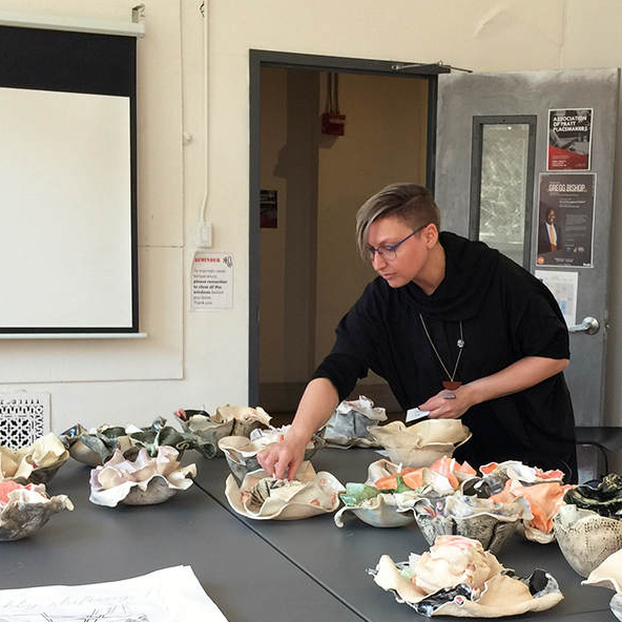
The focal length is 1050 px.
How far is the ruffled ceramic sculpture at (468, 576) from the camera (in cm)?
149.4
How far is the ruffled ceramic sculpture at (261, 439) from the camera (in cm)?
222.1
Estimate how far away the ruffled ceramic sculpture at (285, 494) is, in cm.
200.2
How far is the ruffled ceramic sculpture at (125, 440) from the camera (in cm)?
236.5
